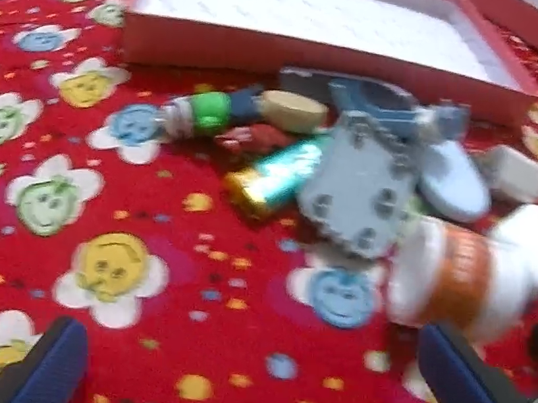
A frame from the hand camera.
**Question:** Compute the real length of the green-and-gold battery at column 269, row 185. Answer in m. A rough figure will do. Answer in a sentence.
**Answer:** Lengthwise, the green-and-gold battery at column 269, row 185 comes in at around 0.04 m.

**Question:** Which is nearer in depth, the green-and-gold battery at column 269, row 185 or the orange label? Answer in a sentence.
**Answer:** The green-and-gold battery at column 269, row 185 and the orange label differ in depth, and the closer of them is the orange label.

